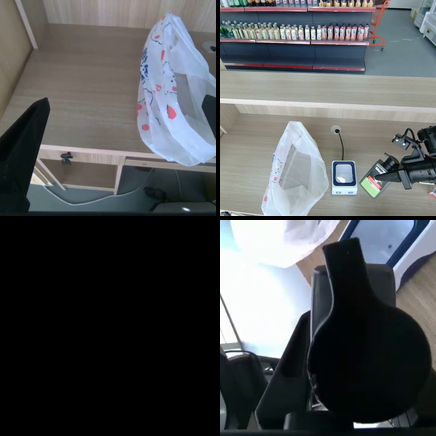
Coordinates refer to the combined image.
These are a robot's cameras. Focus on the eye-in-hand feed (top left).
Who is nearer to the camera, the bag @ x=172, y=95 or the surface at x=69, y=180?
bag @ x=172, y=95
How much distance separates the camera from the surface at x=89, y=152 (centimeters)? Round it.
45
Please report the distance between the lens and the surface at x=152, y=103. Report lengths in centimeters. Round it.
43
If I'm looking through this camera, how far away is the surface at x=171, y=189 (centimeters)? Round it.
103
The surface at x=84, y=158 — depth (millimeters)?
523
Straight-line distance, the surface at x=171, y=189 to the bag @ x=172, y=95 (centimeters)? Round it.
82
